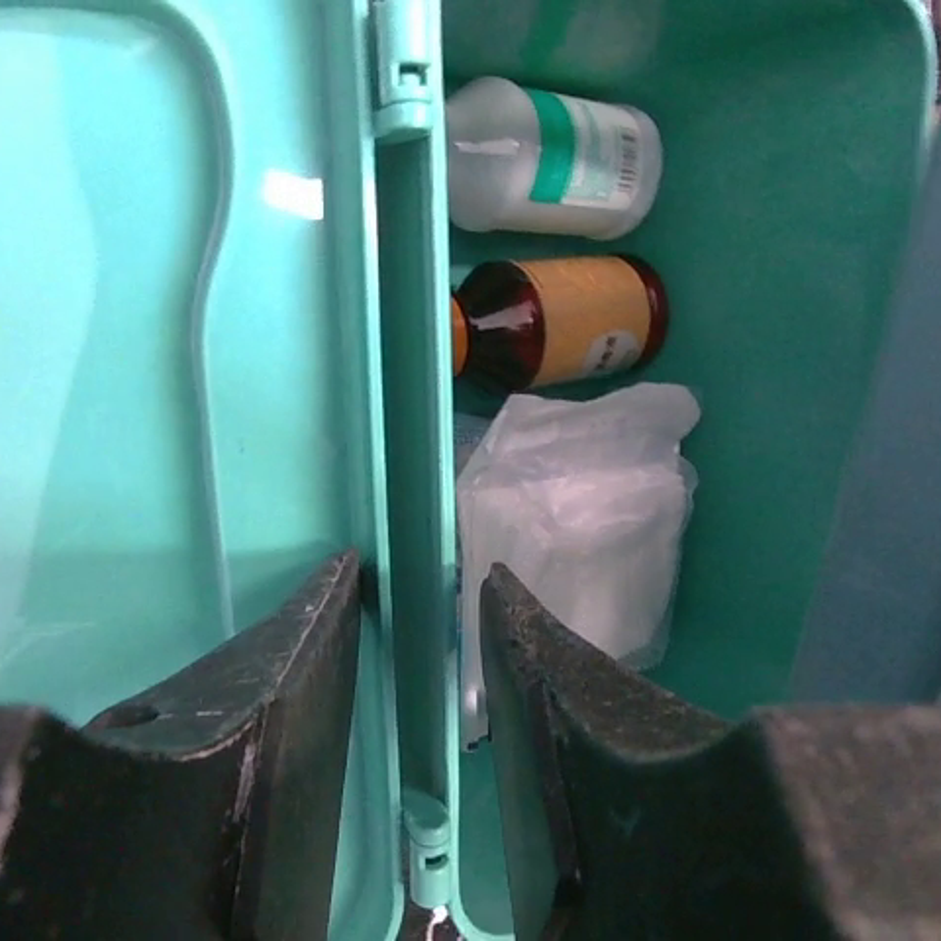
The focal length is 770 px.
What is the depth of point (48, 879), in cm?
3.6
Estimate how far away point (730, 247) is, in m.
0.230
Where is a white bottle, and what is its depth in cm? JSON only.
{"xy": [559, 157], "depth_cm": 21.7}
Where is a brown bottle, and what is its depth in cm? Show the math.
Position in the image: (569, 326)
Endpoints: (555, 260), (563, 383)
Apparent size = sqrt((563 - 555)**2 + (383 - 260)**2) = 123 px
Actual size ~ 3.7 cm
Depth = focal length * actual size / apparent size = 770 * 3.7 / 123 = 23.2 cm
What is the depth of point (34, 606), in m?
0.132
